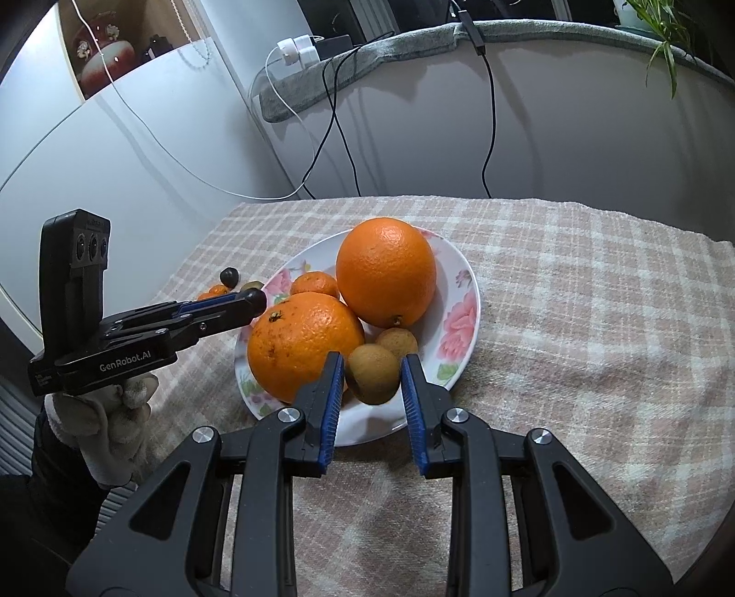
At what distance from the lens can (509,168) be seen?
369 mm

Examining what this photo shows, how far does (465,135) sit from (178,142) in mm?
515

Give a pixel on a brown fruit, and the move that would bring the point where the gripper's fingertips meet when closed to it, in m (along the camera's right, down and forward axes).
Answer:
[371,374], offset (0.000, 0.000, -0.012)

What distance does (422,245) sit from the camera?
16.6 cm

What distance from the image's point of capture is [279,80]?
416 mm

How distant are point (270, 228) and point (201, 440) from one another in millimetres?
365

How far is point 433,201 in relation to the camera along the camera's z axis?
0.974 feet

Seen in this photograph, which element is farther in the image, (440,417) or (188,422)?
(188,422)

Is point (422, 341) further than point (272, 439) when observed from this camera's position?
Yes

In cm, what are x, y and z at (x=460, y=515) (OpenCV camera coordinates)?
(2.0, 5.0, 4.5)

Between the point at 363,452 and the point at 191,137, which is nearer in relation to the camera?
the point at 363,452

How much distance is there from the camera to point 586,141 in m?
0.26

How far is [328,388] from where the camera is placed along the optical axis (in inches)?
3.71

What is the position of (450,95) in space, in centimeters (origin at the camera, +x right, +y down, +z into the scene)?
(11.5, -28.0, 32.4)

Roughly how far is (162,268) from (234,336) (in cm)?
31.7

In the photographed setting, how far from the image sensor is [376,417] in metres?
0.14

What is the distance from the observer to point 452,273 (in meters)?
0.18

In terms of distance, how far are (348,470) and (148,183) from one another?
54.2cm
